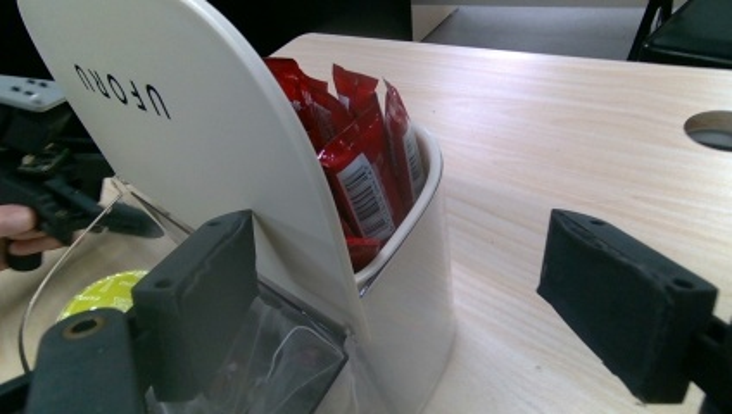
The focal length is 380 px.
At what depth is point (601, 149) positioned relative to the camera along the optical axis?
293 mm

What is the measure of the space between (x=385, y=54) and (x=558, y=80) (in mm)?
221

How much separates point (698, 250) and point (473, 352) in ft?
0.486

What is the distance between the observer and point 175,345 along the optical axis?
2.48 inches

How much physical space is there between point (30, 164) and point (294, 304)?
27.6 centimetres

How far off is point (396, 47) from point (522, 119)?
9.12 inches

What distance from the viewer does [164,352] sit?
2.49 inches

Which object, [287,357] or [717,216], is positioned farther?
[717,216]

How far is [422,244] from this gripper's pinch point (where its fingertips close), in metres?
0.016

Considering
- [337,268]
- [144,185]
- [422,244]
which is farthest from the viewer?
[144,185]

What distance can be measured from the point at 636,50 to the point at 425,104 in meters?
0.708

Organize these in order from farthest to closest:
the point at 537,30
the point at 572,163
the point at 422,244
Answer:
the point at 537,30
the point at 572,163
the point at 422,244

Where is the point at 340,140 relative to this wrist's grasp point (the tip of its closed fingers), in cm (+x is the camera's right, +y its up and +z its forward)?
(-1.6, 2.9, 0.2)

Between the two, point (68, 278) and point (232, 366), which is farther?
point (68, 278)

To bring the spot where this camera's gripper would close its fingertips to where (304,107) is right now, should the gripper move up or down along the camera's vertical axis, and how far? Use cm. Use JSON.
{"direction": "up", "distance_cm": 5.2}

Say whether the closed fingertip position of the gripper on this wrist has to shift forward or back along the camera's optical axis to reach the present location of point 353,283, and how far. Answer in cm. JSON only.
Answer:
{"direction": "back", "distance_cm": 3.1}

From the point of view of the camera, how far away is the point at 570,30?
5.007 feet

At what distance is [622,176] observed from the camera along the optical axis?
0.270 meters

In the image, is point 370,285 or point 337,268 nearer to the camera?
point 337,268

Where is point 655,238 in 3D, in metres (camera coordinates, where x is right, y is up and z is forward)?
(0.183, -0.019, 0.233)

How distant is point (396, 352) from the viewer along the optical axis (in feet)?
0.450

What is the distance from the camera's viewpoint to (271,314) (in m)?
0.134

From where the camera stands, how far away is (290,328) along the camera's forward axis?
13.3 centimetres

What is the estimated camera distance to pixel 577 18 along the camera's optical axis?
5.163ft

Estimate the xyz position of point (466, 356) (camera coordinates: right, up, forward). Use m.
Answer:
(0.059, -0.085, 0.214)

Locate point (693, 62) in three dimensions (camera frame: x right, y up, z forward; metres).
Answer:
(0.614, 0.271, 0.696)

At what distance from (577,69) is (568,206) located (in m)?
0.183
